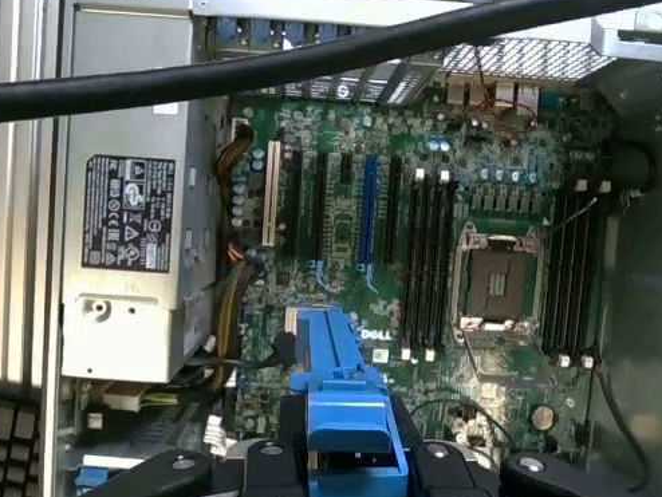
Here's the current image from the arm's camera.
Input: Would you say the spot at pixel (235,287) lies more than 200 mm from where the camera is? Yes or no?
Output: Yes.
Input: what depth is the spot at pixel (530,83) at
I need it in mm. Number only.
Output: 427
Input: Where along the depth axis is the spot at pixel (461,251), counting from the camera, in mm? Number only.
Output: 460
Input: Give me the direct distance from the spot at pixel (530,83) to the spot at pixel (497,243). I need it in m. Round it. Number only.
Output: 0.13
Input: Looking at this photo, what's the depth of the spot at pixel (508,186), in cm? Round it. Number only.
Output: 46
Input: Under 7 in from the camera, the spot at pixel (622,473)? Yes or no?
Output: No.
